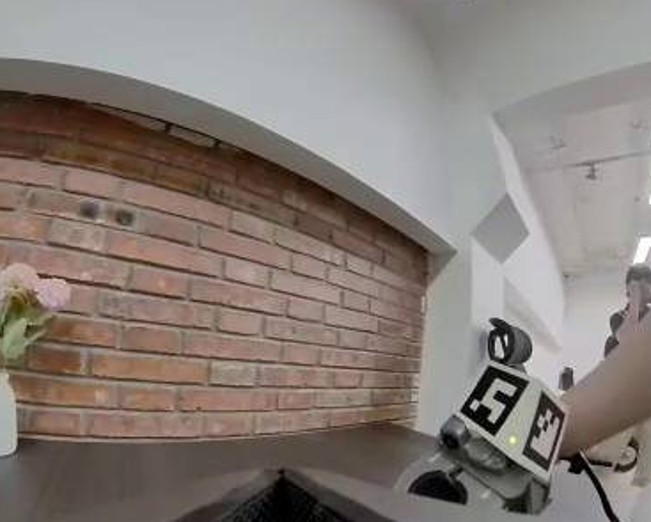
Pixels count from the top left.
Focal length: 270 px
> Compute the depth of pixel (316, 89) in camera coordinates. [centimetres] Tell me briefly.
The range from the camera to pixel (316, 89) is 71.9 cm.
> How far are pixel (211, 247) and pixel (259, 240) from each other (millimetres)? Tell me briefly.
The distance of pixel (211, 247) from pixel (259, 240) is about 126 mm.
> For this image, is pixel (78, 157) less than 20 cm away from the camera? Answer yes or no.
no
